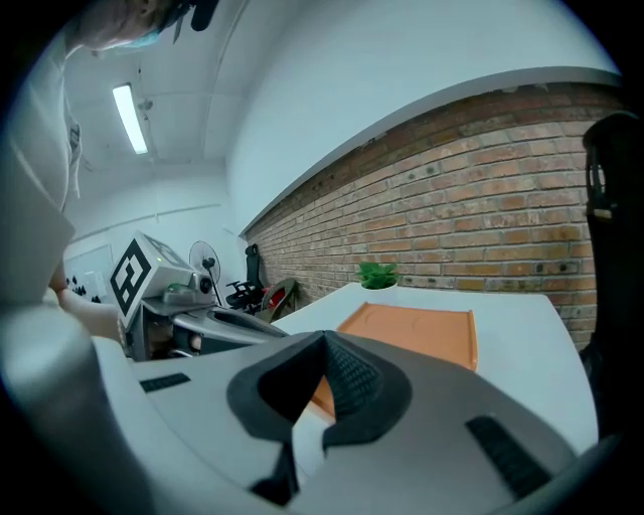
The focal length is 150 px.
Determine whether the spot at pixel (251, 240) is positioned farther from the camera than the plant near (378, 274).
Options: Yes | No

Yes

What distance is the orange box near (424, 327) from the camera at?
Options: 23.8cm | 15.7cm

23.8cm

Which lies at the greater depth: the spot at pixel (316, 238) or the spot at pixel (360, 160)?
Options: the spot at pixel (360, 160) | the spot at pixel (316, 238)

the spot at pixel (316, 238)

